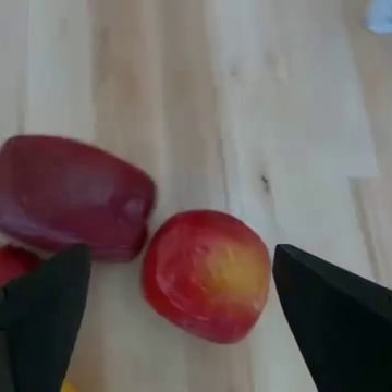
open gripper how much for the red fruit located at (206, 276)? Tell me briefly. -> The width across the red fruit located at (206, 276) works out to 0.055 meters.
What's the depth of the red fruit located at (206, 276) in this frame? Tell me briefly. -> Measured from the camera, the red fruit located at (206, 276) is 0.146 meters away.
